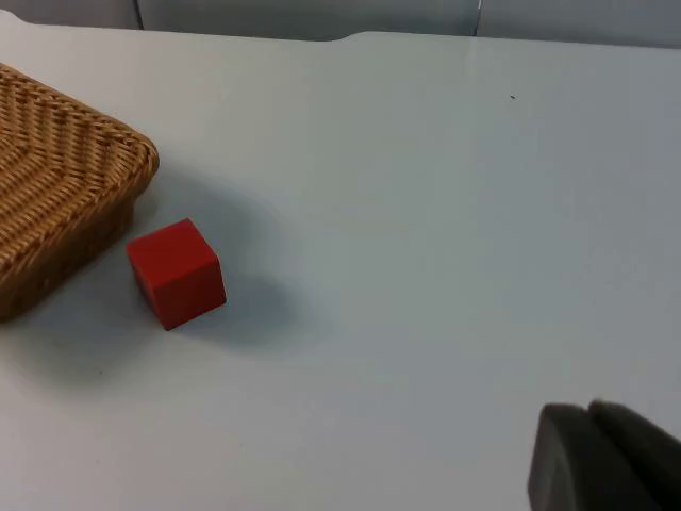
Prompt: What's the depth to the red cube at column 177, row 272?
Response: ~0.439 metres

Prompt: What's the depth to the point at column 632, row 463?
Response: ~0.100 metres

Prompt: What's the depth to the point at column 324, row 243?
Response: ~0.529 metres

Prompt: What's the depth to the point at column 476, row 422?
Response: ~0.424 metres

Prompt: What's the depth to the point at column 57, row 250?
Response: ~0.453 metres

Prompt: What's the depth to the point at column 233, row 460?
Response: ~0.405 metres

